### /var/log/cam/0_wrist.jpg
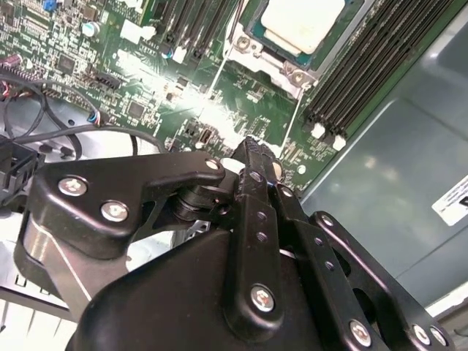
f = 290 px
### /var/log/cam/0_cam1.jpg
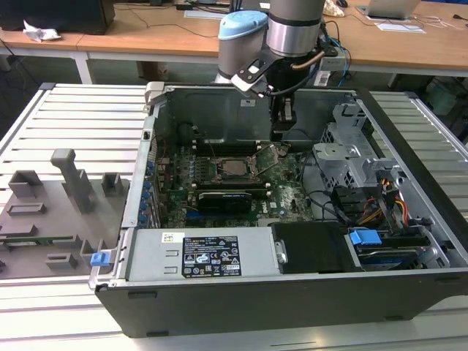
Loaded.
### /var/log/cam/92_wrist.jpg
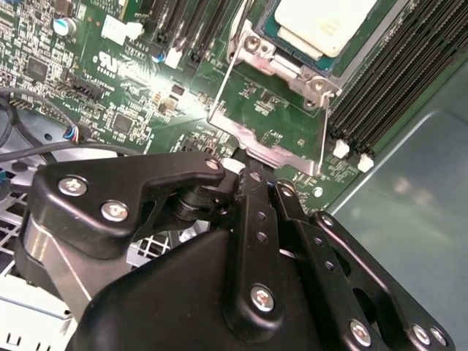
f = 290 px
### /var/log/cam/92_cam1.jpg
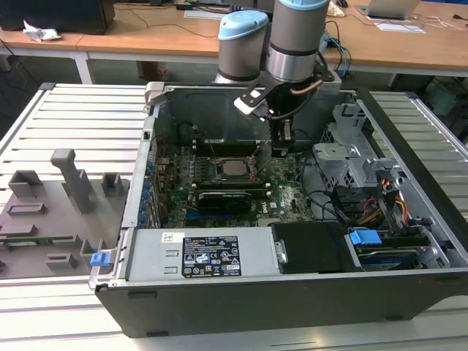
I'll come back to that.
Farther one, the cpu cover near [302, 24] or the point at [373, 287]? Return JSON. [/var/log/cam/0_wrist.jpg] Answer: {"answer": "cpu cover near [302, 24]"}
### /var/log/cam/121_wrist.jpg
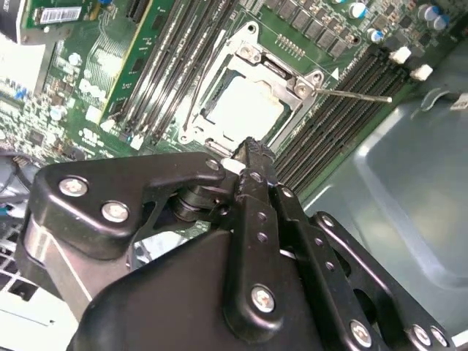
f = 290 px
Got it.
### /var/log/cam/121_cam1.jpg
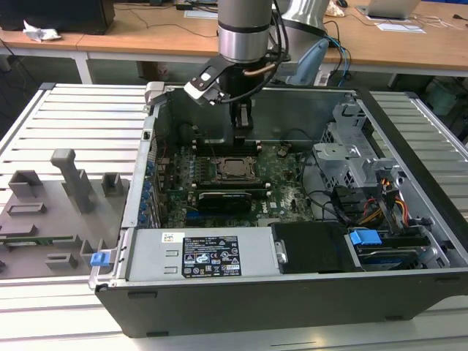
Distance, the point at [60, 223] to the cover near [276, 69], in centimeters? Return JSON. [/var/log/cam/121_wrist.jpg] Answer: {"answer_cm": 17.0}
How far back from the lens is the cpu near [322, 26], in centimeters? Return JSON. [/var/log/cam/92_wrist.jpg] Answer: {"answer_cm": 15.3}
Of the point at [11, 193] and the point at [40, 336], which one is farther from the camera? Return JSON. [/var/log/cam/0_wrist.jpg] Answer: {"answer": "point at [40, 336]"}
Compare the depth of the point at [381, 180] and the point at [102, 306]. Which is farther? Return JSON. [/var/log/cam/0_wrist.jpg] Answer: {"answer": "point at [381, 180]"}
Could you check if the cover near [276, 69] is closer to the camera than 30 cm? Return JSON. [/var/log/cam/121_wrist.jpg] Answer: {"answer": true}
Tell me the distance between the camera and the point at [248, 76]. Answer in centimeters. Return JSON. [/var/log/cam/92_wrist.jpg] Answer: {"answer_cm": 17.6}
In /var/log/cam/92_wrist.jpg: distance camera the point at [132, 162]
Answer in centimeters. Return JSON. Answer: {"answer_cm": 9.0}
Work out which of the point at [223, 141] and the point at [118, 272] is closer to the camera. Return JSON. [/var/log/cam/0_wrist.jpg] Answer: {"answer": "point at [118, 272]"}
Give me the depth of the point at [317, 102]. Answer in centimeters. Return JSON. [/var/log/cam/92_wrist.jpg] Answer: {"answer_cm": 18.2}
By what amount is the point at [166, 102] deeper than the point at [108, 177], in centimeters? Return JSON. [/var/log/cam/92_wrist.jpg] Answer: {"answer_cm": 10.5}
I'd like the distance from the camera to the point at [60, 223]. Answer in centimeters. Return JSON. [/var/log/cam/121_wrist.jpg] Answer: {"answer_cm": 6.5}
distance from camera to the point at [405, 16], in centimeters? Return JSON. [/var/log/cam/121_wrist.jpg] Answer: {"answer_cm": 18.1}
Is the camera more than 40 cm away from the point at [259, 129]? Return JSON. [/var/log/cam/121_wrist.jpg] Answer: {"answer": false}
